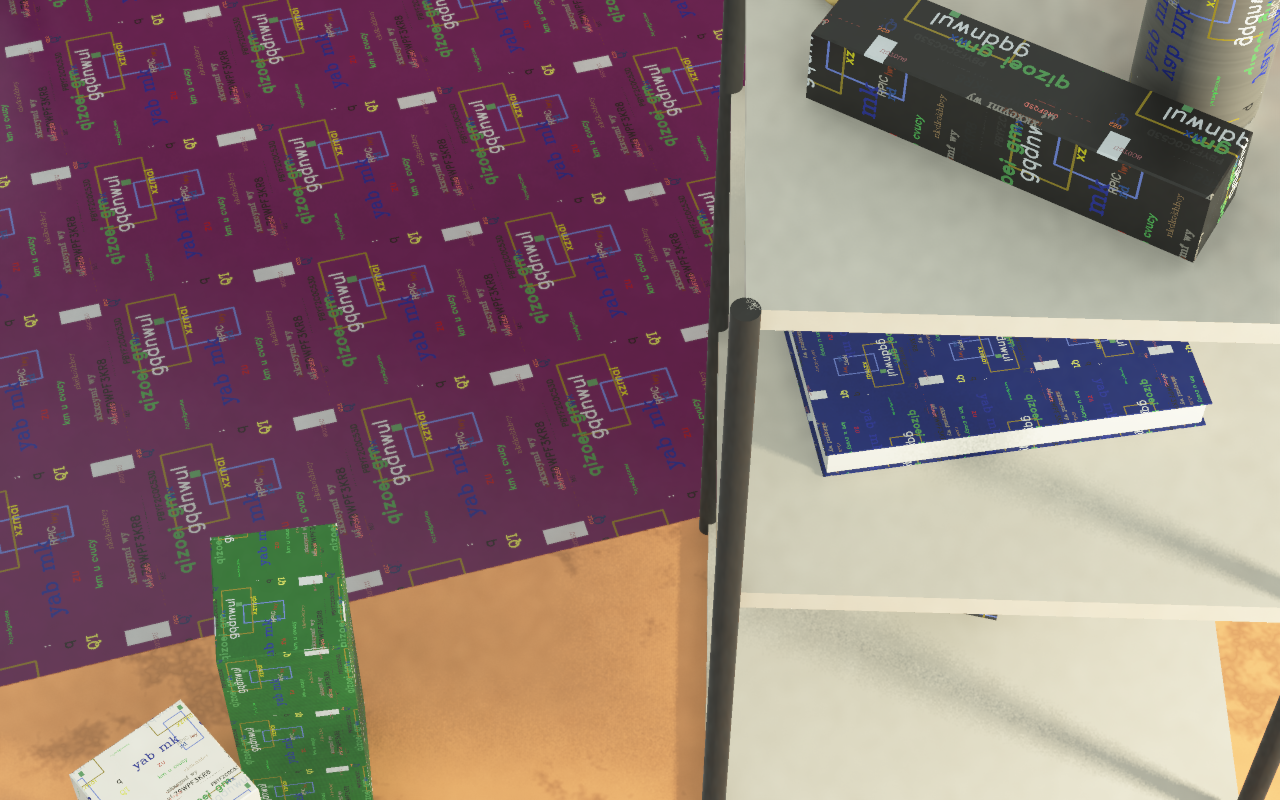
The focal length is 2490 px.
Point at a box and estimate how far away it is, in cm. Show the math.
Location: (1030, 118)
Edge pixels: (817, 26), (1230, 200)
Apparent size = √((1230 - 817)² + (200 - 26)²) = 448 px
Physical size ≈ 17.4 cm
Depth = focal length × physical size / apparent size = 2490 × 17.4 / 448 = 96.7 cm
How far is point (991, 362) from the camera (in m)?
1.153
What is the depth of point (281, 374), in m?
2.537
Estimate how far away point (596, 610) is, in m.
1.561
